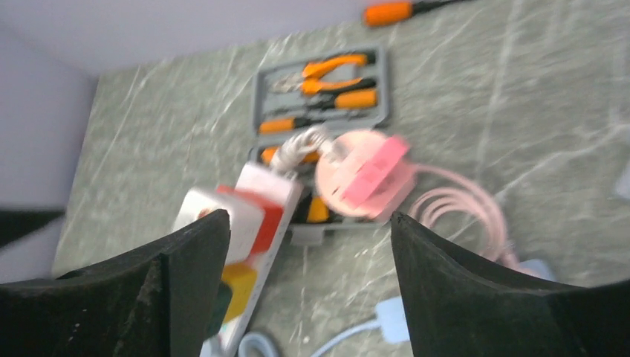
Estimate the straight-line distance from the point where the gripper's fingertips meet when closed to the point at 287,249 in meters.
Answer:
0.298

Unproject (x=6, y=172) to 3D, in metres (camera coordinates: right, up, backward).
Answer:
(-0.550, 0.008, -0.558)

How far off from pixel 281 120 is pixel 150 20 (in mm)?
286

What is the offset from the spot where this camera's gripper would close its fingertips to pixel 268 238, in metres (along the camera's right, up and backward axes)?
(-0.055, -0.052, -0.223)

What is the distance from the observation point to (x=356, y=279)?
0.393 m

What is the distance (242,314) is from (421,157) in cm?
29.3

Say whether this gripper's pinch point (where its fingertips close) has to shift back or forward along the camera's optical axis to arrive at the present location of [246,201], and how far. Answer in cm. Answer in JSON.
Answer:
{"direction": "forward", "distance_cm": 16.2}

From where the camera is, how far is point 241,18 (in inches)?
19.67

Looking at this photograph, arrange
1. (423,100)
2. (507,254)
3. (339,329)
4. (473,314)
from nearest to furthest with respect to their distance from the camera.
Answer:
(473,314) < (507,254) < (339,329) < (423,100)

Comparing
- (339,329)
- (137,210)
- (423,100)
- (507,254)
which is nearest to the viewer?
(507,254)

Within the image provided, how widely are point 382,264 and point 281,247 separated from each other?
13.8cm

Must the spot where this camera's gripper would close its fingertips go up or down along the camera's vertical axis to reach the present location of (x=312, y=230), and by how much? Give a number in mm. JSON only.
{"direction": "down", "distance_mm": 48}

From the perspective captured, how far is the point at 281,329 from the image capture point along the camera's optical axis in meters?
0.410

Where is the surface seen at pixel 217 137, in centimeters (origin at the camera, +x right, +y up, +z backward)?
(-16.8, 6.3, -52.3)

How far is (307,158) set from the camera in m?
0.422

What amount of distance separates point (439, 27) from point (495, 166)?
20.5 cm

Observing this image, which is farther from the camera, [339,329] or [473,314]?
[339,329]

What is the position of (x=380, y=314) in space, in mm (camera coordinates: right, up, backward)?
(65, -149, -350)

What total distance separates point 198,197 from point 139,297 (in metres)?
0.218

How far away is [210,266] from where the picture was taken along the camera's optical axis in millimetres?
127

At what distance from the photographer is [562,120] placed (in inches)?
14.04

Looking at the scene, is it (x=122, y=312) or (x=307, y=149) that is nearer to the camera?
(x=122, y=312)

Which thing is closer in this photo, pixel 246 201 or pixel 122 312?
pixel 122 312

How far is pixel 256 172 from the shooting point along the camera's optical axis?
1.336 feet

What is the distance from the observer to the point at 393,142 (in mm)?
255

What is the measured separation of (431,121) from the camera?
0.408 m

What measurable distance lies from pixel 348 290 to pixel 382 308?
0.182 feet
